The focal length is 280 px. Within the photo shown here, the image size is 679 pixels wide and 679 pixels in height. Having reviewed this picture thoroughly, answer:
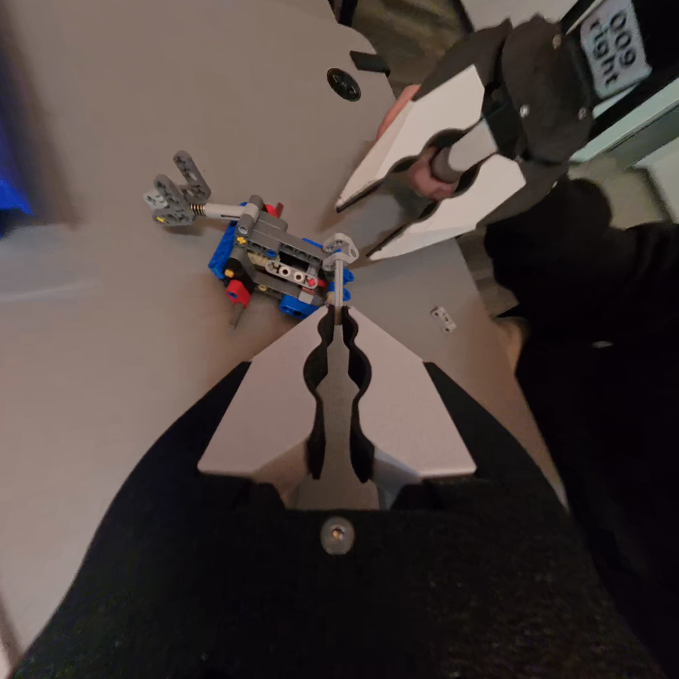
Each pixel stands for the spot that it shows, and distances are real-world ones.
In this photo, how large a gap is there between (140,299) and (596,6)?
277 mm

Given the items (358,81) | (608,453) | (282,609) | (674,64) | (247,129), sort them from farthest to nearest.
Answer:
(358,81) → (608,453) → (247,129) → (674,64) → (282,609)

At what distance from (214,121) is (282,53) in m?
0.11

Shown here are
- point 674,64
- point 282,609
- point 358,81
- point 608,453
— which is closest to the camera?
point 282,609

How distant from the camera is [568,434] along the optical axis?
0.891 feet

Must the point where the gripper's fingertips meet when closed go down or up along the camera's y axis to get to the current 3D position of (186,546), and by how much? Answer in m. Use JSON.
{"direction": "down", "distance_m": 0.050}

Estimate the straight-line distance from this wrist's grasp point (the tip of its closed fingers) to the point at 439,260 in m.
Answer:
0.16

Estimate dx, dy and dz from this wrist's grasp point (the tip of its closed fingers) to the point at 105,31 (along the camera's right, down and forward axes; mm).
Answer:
(-146, -178, 25)

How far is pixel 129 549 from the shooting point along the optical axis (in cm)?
5.2

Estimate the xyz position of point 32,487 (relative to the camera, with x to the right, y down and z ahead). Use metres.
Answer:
(-0.126, 0.061, 0.117)

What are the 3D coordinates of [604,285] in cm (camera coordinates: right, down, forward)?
(27.6, -5.6, 29.7)

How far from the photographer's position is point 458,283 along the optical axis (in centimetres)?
26.7

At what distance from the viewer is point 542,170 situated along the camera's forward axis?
0.17m

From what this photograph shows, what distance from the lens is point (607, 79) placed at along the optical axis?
0.15 meters

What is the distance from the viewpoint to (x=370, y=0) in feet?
5.72

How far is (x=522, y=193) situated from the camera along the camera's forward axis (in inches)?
6.61

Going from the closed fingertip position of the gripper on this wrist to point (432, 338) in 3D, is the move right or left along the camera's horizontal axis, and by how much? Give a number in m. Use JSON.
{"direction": "right", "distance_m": 0.077}

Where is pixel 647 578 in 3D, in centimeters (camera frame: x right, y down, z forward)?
(24.5, 19.0, 22.6)

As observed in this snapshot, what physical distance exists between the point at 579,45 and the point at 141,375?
0.968 feet

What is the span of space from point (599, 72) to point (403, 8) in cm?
271.5

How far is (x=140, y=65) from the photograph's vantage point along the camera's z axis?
182 mm

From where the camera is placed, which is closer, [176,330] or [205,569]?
[205,569]

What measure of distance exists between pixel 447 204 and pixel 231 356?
0.15m

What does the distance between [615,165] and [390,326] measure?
13.743ft

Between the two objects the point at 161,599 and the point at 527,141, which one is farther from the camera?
the point at 527,141

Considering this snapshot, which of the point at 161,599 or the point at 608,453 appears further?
the point at 608,453

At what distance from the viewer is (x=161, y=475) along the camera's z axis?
0.06 metres
